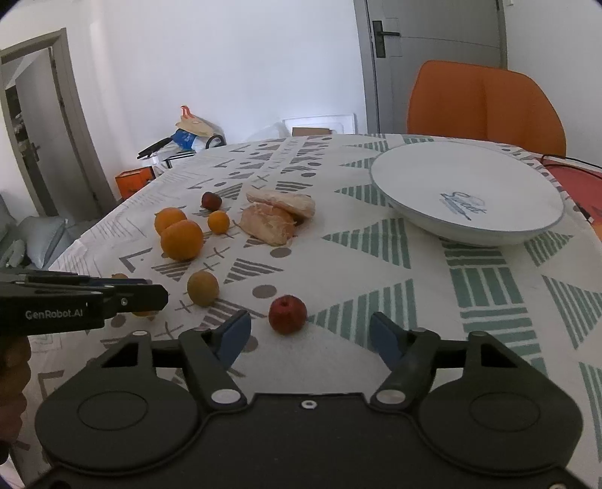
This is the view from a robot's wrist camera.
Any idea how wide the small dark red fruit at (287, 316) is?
2.5 centimetres
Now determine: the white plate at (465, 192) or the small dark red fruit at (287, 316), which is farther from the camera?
The white plate
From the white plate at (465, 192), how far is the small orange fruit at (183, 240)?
29.9 centimetres
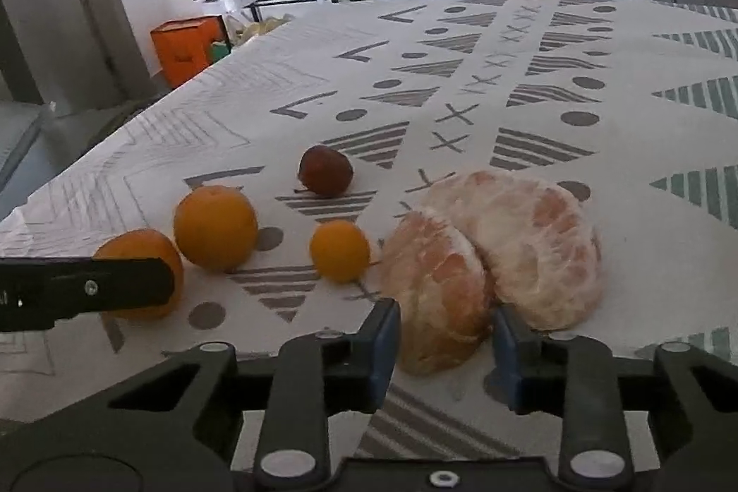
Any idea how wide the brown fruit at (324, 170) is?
2.6 centimetres
